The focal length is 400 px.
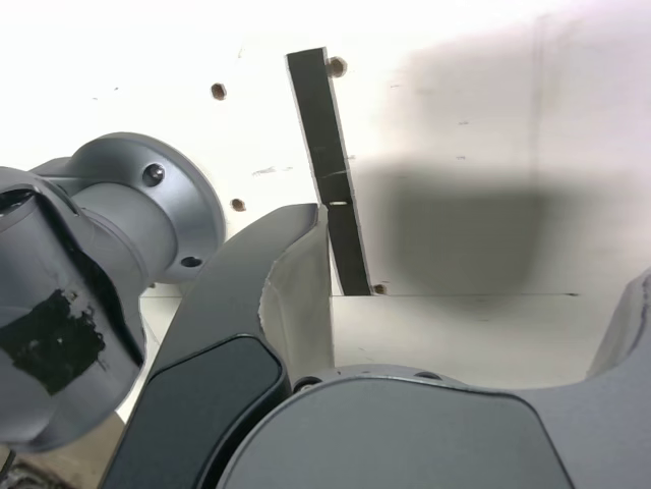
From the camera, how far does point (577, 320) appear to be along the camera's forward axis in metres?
0.24

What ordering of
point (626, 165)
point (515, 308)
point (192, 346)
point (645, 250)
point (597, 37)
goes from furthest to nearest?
point (515, 308)
point (645, 250)
point (626, 165)
point (597, 37)
point (192, 346)

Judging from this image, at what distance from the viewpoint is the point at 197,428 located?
0.199 feet

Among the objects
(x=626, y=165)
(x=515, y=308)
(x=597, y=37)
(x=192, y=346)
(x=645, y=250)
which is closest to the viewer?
(x=192, y=346)

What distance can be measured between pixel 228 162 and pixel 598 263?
8.37 inches

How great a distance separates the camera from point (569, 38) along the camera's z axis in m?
0.16

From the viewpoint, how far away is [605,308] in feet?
0.75

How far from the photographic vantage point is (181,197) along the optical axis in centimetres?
23.1

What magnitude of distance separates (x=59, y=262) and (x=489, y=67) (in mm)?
205

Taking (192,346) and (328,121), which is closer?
(192,346)

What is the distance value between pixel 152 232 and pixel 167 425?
0.579 ft

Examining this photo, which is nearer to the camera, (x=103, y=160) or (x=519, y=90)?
(x=519, y=90)

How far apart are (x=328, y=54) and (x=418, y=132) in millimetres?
57

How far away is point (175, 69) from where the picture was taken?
0.672 ft

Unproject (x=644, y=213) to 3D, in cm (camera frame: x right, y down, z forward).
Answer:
(15.9, -1.6, 19.4)

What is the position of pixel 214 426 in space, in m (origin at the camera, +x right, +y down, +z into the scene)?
(-0.017, 0.028, 0.061)

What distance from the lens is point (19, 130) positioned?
0.810 feet

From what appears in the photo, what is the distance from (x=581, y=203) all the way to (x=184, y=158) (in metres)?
0.21

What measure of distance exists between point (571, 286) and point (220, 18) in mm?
235

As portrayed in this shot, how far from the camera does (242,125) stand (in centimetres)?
21.4

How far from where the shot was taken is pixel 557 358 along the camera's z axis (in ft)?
0.84

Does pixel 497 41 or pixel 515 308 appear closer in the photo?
pixel 497 41

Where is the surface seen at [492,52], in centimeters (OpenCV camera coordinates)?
(7.4, -8.3, 17.1)
